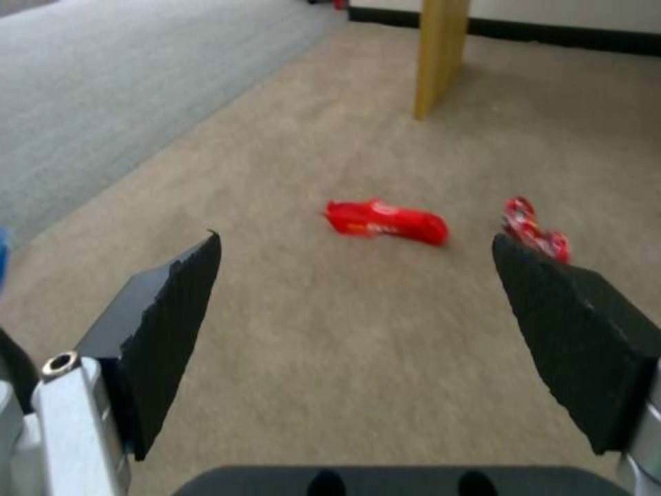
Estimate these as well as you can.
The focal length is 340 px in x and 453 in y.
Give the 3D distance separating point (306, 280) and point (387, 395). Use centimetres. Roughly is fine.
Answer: 20 centimetres
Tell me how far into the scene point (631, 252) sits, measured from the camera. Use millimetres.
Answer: 533 millimetres
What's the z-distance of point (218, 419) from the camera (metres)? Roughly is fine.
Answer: 0.42 metres
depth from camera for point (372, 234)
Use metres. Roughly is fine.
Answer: 0.60 metres
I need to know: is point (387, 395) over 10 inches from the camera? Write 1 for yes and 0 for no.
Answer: 1
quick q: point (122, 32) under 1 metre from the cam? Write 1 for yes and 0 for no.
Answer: 0
